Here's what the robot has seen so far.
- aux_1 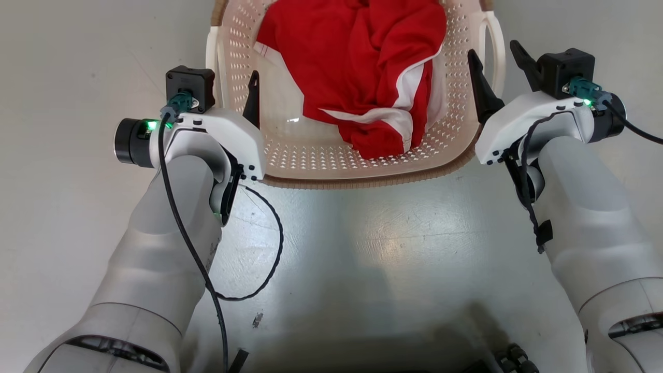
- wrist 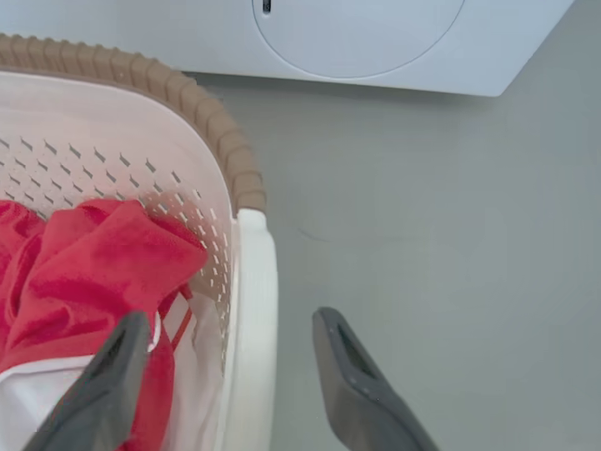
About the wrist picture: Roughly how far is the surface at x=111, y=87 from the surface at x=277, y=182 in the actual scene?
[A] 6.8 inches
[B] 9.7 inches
[A]
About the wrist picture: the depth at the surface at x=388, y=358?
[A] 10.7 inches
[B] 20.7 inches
[A]
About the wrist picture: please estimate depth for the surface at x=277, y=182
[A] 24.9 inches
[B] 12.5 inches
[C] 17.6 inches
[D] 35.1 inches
[B]
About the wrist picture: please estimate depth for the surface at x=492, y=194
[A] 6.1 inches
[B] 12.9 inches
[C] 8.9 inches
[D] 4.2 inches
[B]
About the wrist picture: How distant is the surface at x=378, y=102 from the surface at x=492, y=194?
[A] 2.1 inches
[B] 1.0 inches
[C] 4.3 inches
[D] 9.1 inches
[C]
